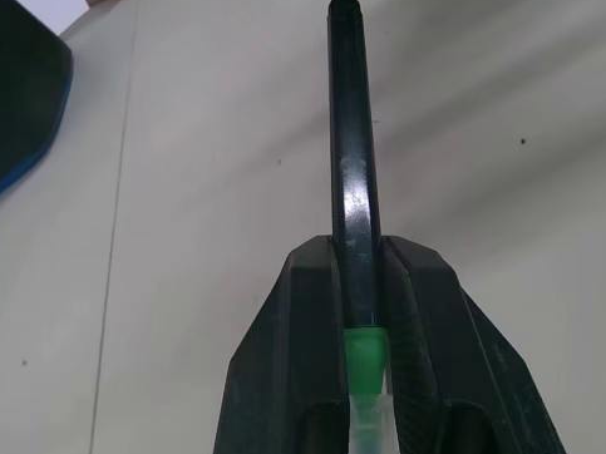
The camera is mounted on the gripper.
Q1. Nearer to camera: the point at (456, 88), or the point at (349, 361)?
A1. the point at (349, 361)

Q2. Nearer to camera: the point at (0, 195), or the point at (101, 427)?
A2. the point at (101, 427)

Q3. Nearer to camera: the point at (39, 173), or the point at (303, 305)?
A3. the point at (303, 305)

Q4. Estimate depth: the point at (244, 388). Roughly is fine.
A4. around 6 cm

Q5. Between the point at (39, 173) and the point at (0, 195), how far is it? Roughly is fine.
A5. around 6 cm

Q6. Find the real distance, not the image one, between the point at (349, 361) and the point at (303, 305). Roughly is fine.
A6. around 2 cm

